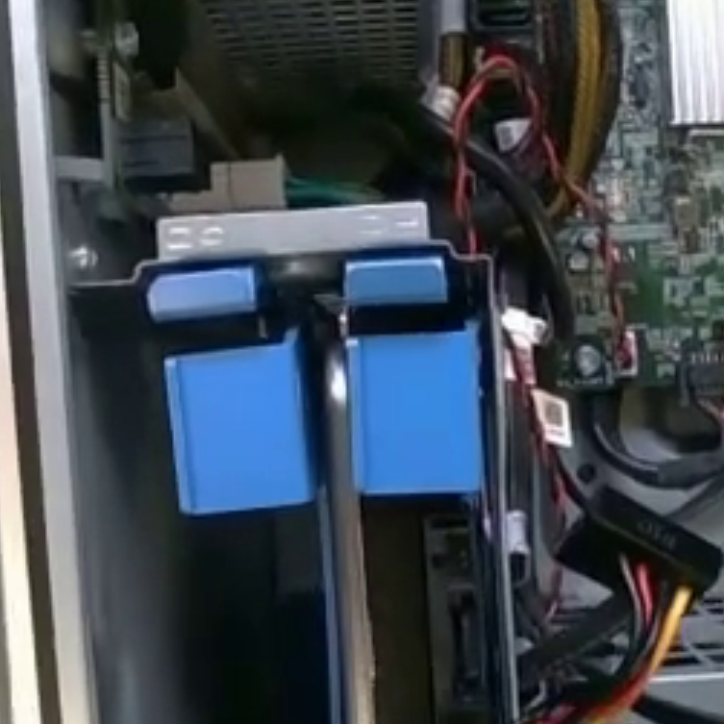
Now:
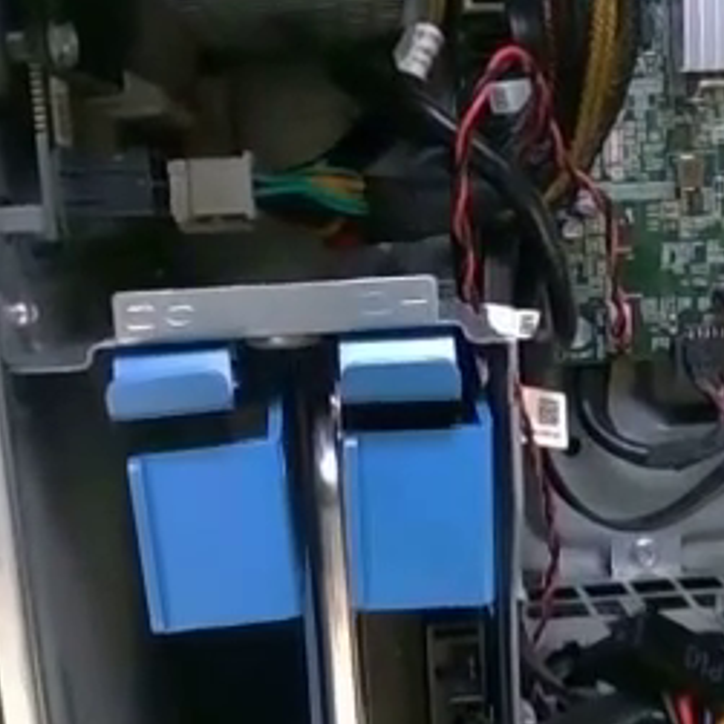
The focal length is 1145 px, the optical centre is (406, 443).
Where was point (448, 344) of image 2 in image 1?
[437, 260]
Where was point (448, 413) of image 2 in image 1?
[438, 320]
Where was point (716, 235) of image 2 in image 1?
[713, 271]
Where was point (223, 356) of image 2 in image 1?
[248, 272]
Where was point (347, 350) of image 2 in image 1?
[352, 265]
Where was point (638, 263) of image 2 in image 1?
[642, 297]
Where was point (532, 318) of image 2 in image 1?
[540, 326]
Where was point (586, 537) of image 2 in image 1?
hidden
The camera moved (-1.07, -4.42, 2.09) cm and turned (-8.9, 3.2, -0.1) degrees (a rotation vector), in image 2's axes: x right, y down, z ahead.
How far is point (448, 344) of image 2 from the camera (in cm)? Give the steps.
Match in image 1: (437, 260)
Lens distortion: small
With the camera's turn undone = (437, 260) rotated by (8.9, -3.2, 0.1) degrees = (373, 71)
Shift in y = 71 - 344 = -273 px
Pixels from centre = 71 - 443 = -372 px
Depth = (focal length × move down - pixels from centre × move ahead) / shift = (1145 × (-4.42) - (-372) × 2.09) / (-273) = (-5060.9 - (-777.48)) / (-273) = -4283.42 / (-273) = 15.7 cm
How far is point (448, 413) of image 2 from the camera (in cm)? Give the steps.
Match in image 1: (438, 320)
Lens distortion: small
With the camera's turn undone = (438, 320) rotated by (8.9, -3.2, 0.1) degrees = (374, 135)
Shift in y = 135 - 413 = -278 px
Pixels from centre = 135 - 443 = -308 px
Depth = (focal length × move down - pixels from centre × move ahead) / shift = (1145 × (-4.42) - (-308) × 2.09) / (-278) = (-5060.9 - (-643.72)) / (-278) = -4417.18 / (-278) = 15.9 cm
